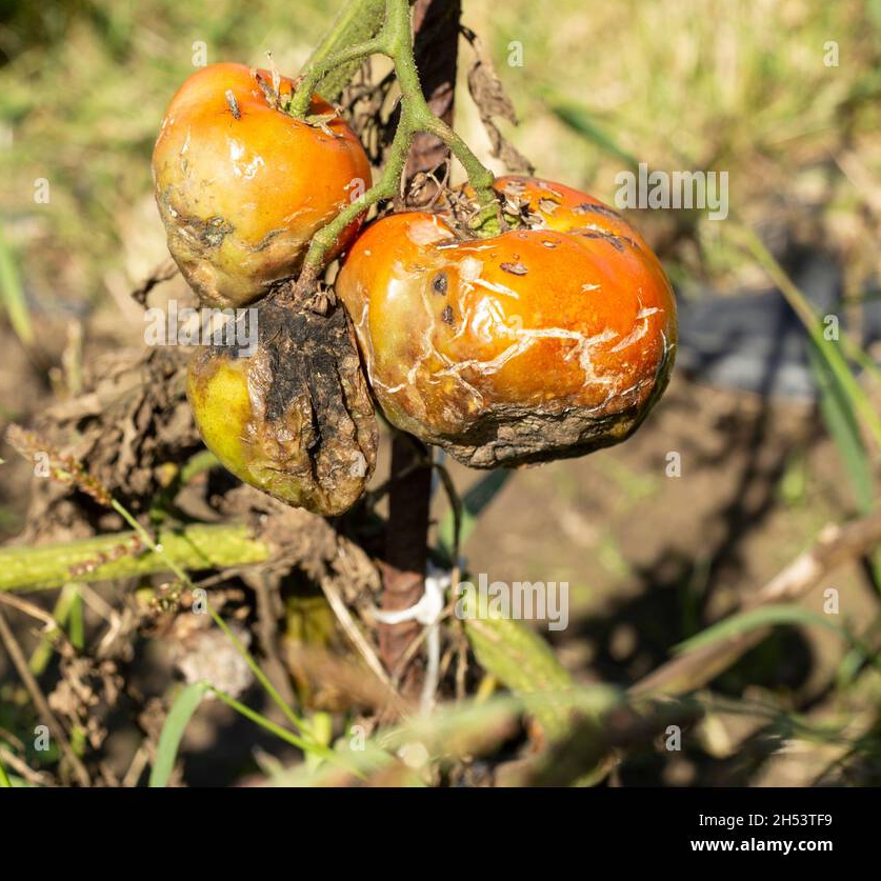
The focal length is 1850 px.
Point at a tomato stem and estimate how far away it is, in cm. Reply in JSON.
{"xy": [404, 129], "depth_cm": 44.1}
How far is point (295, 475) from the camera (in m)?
0.47
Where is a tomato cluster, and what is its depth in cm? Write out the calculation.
Pixel: (404, 302)
Opposite edges: (161, 216), (658, 393)
Size in the image = sqrt((658 - 161)^2 + (393 - 216)^2) = 528 px
Physical size: about 13.0 cm
Depth = focal length * physical size / size in the image = 1850 * 13.0 / 528 = 45.5 cm
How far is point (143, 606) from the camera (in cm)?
59.8
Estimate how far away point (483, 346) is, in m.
0.44
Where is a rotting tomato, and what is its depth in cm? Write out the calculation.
Pixel: (514, 325)
Opposite edges: (346, 308), (675, 339)
Size in the image = sqrt((675 - 346)^2 + (339 - 308)^2) = 330 px
Physical size: about 7.9 cm
Depth = focal length * physical size / size in the image = 1850 * 7.9 / 330 = 44.3 cm
